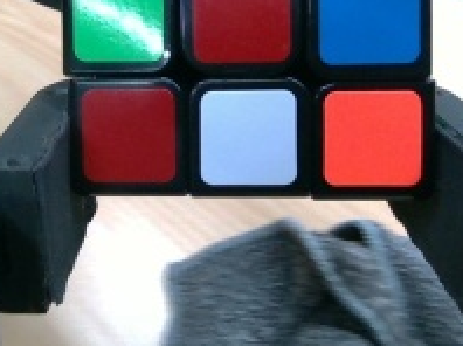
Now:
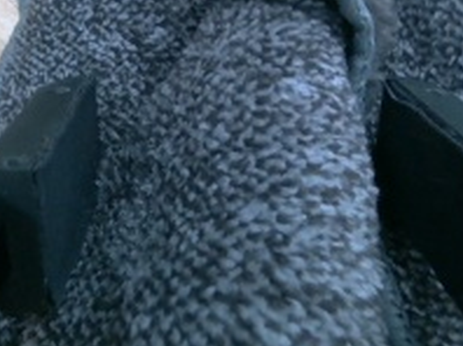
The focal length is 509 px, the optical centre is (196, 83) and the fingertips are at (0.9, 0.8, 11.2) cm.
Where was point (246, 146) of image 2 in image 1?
out of view
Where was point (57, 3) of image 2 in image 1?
[202, 307]
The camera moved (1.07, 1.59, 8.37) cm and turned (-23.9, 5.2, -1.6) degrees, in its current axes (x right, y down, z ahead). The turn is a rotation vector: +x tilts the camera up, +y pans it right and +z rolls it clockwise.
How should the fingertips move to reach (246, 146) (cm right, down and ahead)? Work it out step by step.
In image 1: out of view, so can't triangulate
Depth ≈ 6.7 cm
Right of the camera = (x - centre x) * depth / focal length = (246 - 196) * 6.7 / 509 = 0.7 cm
Down from the camera = (y - centre y) * depth / focal length = (146 - 83) * 6.7 / 509 = 0.8 cm
From the fingertips = (right, down, depth) - fingertips = (0.7, 0.8, 6.7) - (0.9, 0.8, 11.2) = (-0.2, 0.0, -4.5) cm
Would the fingertips close on that exact spot? maybe
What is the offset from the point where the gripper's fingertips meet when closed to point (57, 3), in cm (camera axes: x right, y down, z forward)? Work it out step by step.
In image 1: (202, 307)
Lens distortion: small
Without the rotation = (202, 307) rotated by (23.9, -5.2, 1.6) degrees = (154, 81)
Disparity in x = 154 - 57 = 97 px
Pixels from centre = 154 - 196 = -42 px
Depth = (focal length * move right - pixels from centre * move ahead) / disparity = (509 * 1.07 - (-42) * 8.37) / 97 = (544.63 - (-351.54)) / 97 = 896.17 / 97 = 9.2 cm
Right of the camera = (x - centre x) * depth / focal length = (57 - 196) * 9.2 / 509 = -2.5 cm
Down from the camera = (y - centre y) * depth / focal length = (3 - 83) * 9.2 / 509 = -1.4 cm
From the fingertips = (right, down, depth) - fingertips = (-2.5, -1.4, 9.2) - (0.9, 0.8, 11.2) = (-3.4, -2.2, -2.0) cm
Would the fingertips close on that exact spot? no
